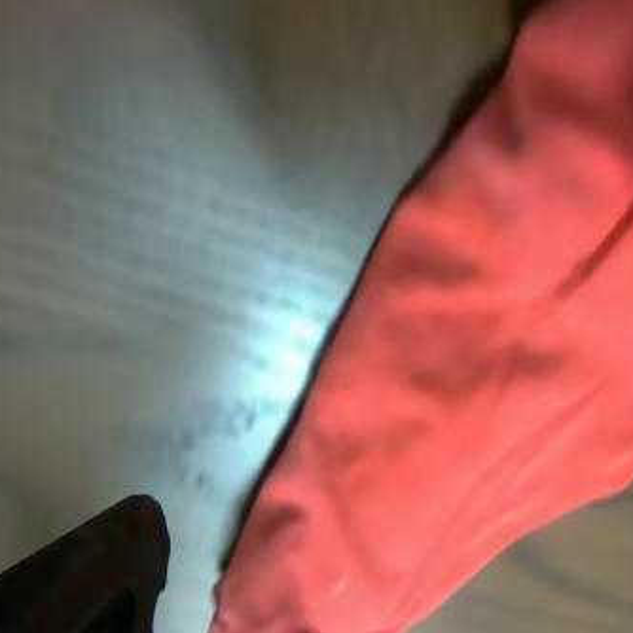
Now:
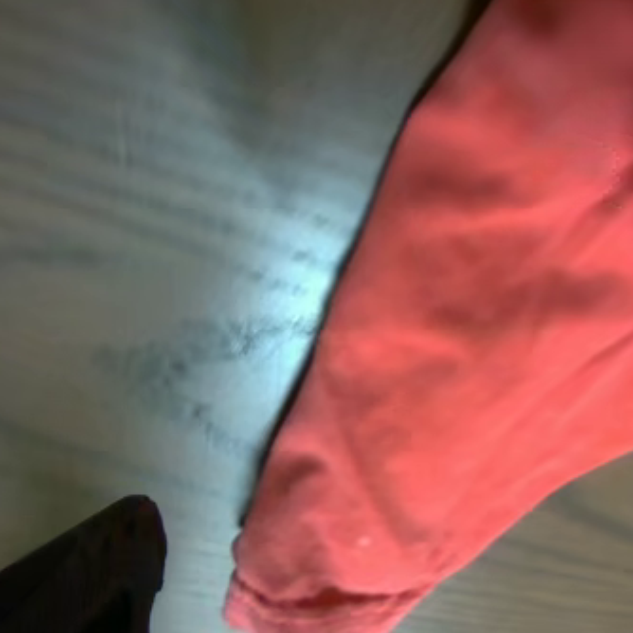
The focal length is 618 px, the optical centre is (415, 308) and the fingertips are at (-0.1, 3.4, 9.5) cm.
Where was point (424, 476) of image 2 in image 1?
[398, 523]
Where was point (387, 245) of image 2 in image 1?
[371, 318]
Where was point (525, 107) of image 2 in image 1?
[493, 207]
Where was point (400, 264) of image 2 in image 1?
[382, 335]
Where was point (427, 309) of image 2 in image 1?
[405, 373]
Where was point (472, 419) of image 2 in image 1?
[443, 472]
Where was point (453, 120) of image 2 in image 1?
[434, 212]
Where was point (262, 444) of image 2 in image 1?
[247, 493]
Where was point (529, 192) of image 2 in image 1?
[496, 276]
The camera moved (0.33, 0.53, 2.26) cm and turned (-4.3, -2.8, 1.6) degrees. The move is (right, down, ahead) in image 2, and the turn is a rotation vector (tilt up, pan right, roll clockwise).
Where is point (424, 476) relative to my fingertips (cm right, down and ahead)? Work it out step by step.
Match in image 1: (398, 523)
Lens distortion: small
With the camera's turn undone = (398, 523) rotated by (4.3, 2.8, -1.6) degrees = (433, 472)
Parallax in x = 433 - 424 = 9 px, too small to triangulate
Estimated depth: about 18.4 cm
Right of the camera = (x - centre x) * depth / focal length = (424 - 415) * 18.4 / 618 = 0.3 cm
Down from the camera = (y - centre y) * depth / focal length = (476 - 308) * 18.4 / 618 = 5.0 cm
Offset = (right, down, depth) - fingertips = (0.3, 5.0, 18.4) - (-0.1, 3.4, 9.5) = (0.4, 1.6, 8.9) cm
Between the fingers? no
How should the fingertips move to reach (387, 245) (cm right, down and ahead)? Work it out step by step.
Match in image 1: (371, 318)
Lens distortion: small
With the camera's turn undone = (371, 318) rotated by (4.3, 2.8, -1.6) degrees = (401, 272)
Parallax in y = 272 - 245 = 27 px
Pixels from centre = 272 - 308 = -36 px
Depth = (focal length * move down - pixels from centre * move ahead) / parallax = (618 * 0.53 - (-36) * 2.26) / 27 = (327.54 - (-81.36)) / 27 = 408.9 / 27 = 15.1 cm
Right of the camera = (x - centre x) * depth / focal length = (387 - 415) * 15.1 / 618 = -0.7 cm
Down from the camera = (y - centre y) * depth / focal length = (245 - 308) * 15.1 / 618 = -1.5 cm
Offset = (right, down, depth) - fingertips = (-0.7, -1.5, 15.1) - (-0.1, 3.4, 9.5) = (-0.6, -4.9, 5.6) cm
Between the fingers? no
